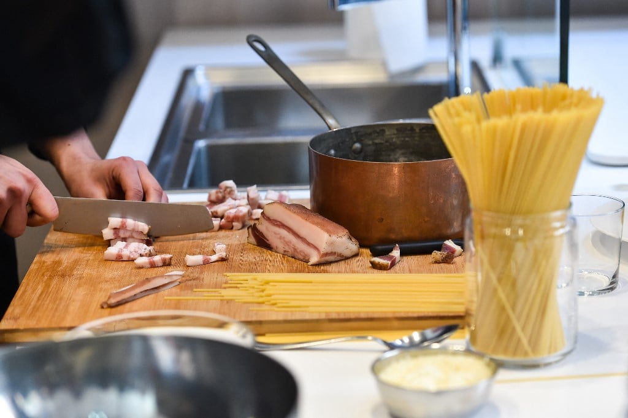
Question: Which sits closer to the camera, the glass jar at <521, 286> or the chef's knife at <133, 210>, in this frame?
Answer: The glass jar is the nearer one.

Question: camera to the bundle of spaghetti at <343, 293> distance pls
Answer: About 107.4 cm from the camera.

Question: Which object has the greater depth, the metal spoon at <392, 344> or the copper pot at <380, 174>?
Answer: I'd go with the copper pot.

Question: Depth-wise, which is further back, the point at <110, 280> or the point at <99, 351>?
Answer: The point at <110, 280>.

